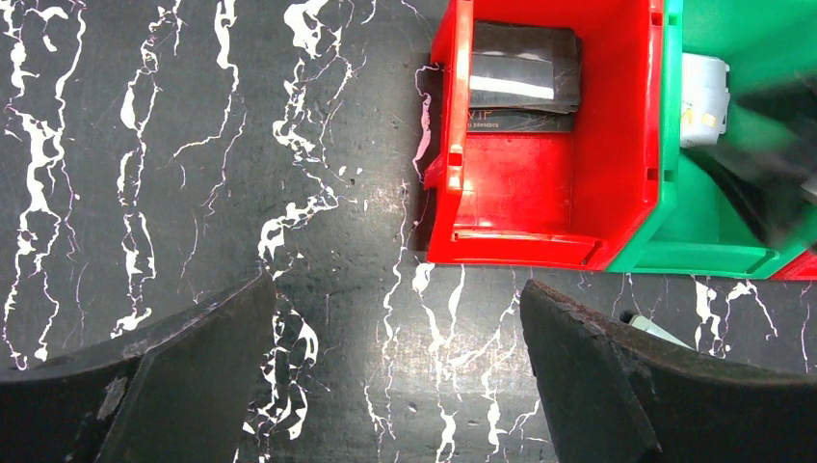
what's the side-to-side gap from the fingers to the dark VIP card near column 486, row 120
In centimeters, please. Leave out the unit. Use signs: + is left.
-6.2
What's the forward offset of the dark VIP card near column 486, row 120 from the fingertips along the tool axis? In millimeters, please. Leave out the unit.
166
